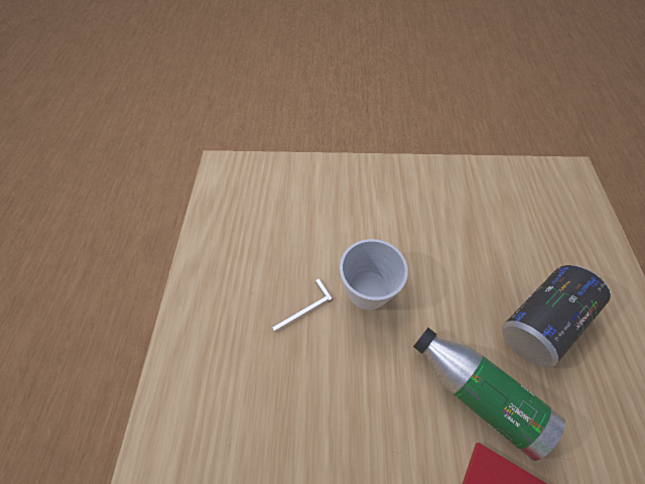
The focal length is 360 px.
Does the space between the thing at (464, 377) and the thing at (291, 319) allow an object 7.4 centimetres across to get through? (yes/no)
Yes.
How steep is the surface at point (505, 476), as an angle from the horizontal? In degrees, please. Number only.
0
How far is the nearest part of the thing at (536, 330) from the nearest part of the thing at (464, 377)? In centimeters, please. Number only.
4.0
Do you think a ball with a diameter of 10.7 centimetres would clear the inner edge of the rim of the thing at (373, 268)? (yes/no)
No.
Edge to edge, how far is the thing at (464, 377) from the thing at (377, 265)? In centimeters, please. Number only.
5.3
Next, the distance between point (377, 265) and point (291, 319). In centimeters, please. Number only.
13.4
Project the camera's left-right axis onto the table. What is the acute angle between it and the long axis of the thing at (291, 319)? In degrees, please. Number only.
32
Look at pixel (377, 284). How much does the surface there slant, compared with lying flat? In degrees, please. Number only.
0
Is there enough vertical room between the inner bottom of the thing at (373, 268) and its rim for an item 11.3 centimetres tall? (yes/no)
No.
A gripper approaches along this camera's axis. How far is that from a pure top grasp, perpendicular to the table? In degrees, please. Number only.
31
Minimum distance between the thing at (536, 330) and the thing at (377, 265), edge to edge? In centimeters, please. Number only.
13.0
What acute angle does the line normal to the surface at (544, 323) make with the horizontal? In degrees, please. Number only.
78
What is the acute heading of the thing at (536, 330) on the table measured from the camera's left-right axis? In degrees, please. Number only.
40
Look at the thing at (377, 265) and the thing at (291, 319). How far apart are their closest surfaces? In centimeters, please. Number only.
2.1
